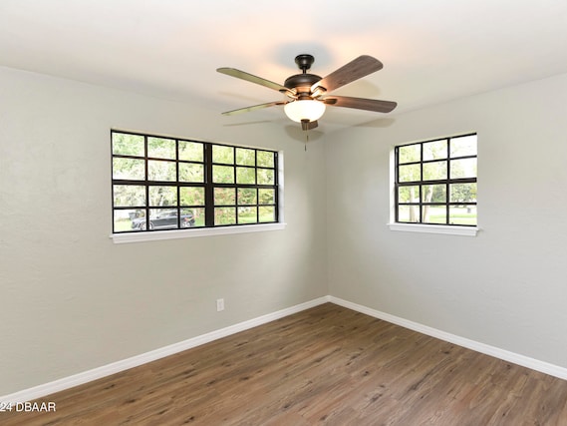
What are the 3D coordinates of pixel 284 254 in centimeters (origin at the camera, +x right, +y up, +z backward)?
(2, -54, -394)

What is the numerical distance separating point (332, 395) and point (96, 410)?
1.74 meters

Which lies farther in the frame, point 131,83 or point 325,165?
point 325,165

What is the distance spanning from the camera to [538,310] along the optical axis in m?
2.55

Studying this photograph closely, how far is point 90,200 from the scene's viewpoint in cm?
264

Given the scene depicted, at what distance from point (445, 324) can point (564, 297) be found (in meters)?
1.07

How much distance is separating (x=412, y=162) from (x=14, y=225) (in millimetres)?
3785

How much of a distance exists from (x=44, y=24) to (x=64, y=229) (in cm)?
149

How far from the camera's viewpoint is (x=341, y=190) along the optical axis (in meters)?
4.22

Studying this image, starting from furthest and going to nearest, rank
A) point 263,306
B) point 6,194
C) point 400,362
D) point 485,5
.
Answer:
point 263,306 > point 400,362 > point 6,194 > point 485,5

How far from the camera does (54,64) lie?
2260 mm

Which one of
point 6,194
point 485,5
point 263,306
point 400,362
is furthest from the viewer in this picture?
point 263,306

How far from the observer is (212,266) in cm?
333

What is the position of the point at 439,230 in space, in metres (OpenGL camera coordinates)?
(1.68, -0.19, -3.18)

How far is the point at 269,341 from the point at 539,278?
2.59 m

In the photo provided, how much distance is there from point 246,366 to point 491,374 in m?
2.13

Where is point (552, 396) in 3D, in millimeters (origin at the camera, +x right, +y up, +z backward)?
(2030, -1382, -2211)

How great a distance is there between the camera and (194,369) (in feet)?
9.07

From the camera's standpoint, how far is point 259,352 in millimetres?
3037

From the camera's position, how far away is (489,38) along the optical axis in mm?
1857

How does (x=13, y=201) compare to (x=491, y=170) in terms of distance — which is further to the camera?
(x=491, y=170)

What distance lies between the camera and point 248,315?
361 cm
